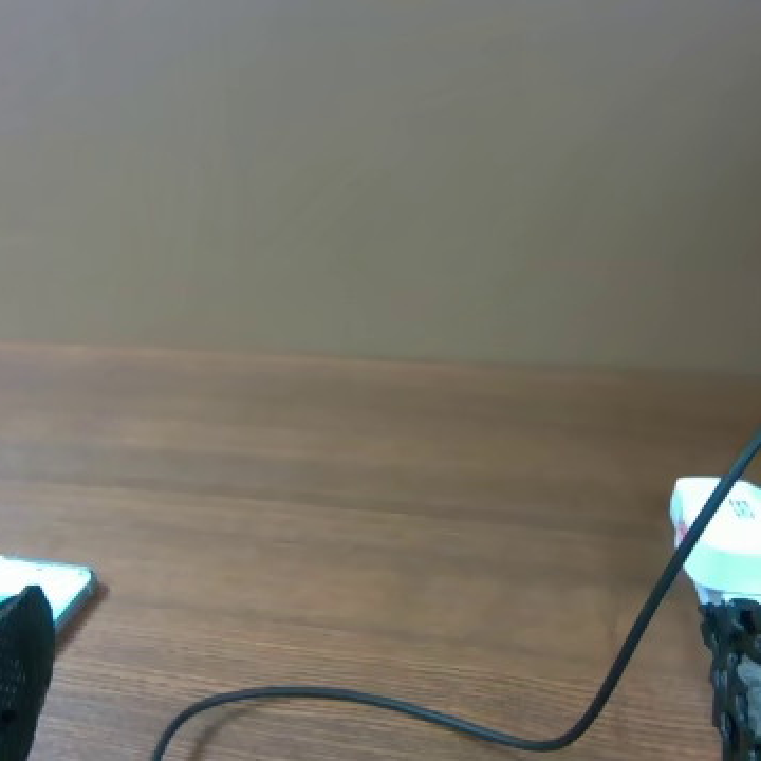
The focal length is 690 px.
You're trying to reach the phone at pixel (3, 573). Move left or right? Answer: left
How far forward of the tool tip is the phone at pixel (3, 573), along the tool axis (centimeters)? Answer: 21.7 centimeters
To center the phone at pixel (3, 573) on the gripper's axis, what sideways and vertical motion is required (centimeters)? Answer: 20.7 centimeters left; 17.7 centimeters down
